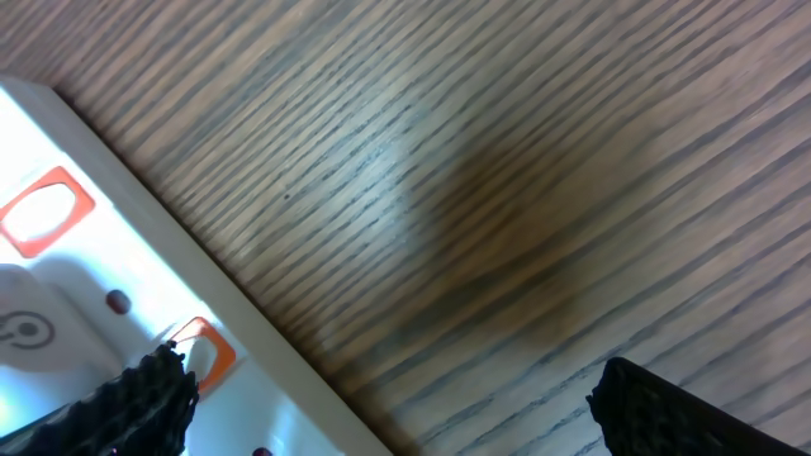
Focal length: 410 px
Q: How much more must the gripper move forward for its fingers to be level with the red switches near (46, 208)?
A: Roughly 2.7 centimetres.
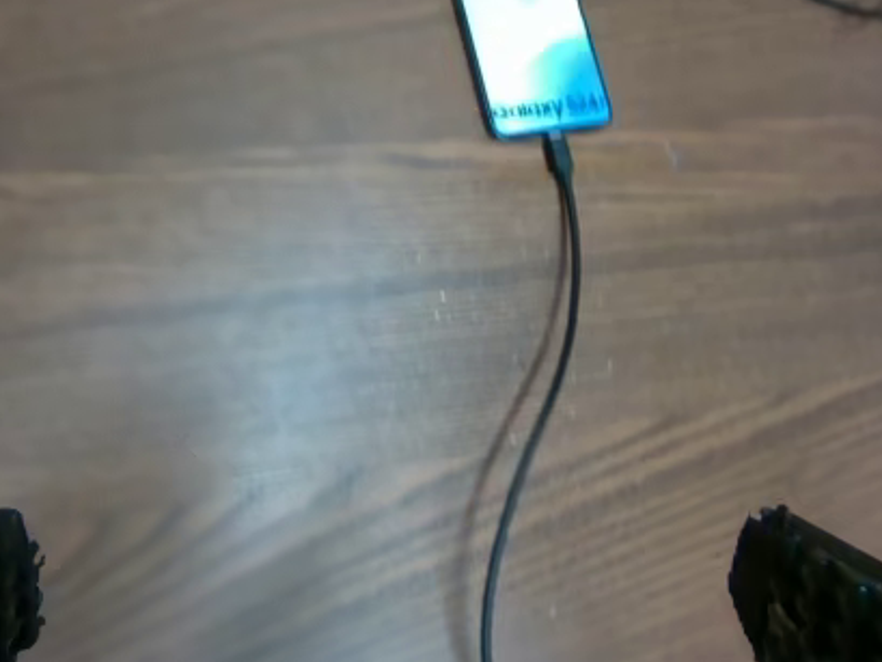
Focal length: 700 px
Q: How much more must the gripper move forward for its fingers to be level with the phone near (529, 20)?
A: Roughly 35.2 centimetres.
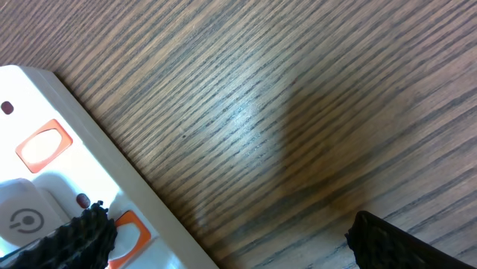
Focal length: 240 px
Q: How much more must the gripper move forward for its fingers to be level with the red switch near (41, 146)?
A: Roughly 2.3 centimetres.
